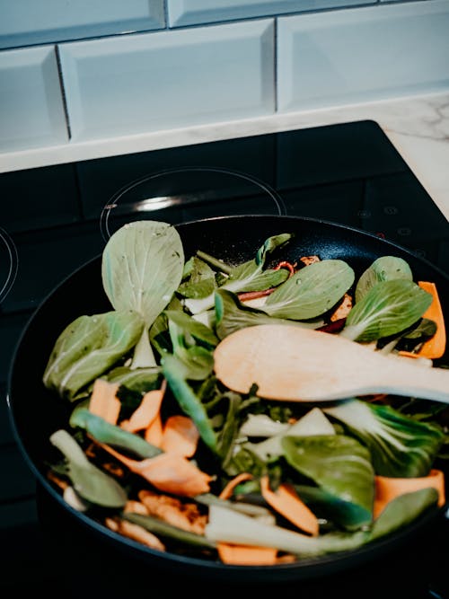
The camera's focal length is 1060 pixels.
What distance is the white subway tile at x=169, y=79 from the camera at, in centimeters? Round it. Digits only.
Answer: 97
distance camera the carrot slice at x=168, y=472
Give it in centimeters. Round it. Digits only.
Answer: 64
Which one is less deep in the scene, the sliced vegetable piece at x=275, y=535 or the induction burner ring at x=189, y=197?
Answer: sliced vegetable piece
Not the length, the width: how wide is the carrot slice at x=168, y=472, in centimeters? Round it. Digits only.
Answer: 2
